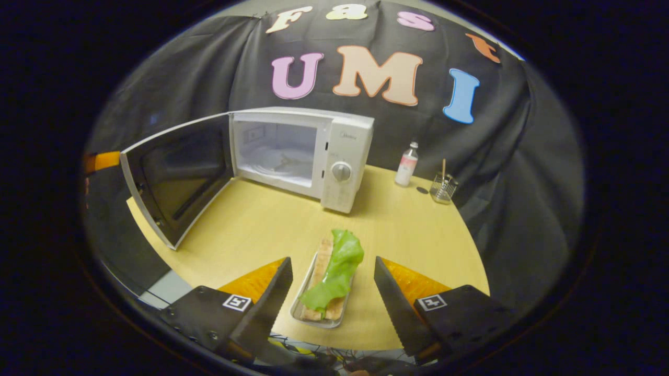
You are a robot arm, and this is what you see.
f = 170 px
The spot at pixel (x=425, y=110) — depth, in cm? 56.0 centimetres
What's the front-to-back distance from the spot at pixel (x=207, y=165) to the spot at pixel (x=470, y=222), relative to the camera, in cm? 42.9 centimetres
Range to the spot at pixel (x=215, y=286), in cm? 19.6 centimetres
At what distance from the camera does the spot at pixel (x=405, y=71) appear, in cm? 48.6 centimetres
how far away is the spot at pixel (x=405, y=71) from the spot at pixel (x=425, y=110)
Measure in cm. 21.4 centimetres
What distance separates the spot at pixel (x=288, y=223) from the camera, in cm? 38.0 centimetres
